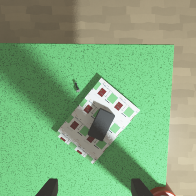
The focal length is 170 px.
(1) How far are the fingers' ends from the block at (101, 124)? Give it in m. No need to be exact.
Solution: About 0.29 meters straight-line.
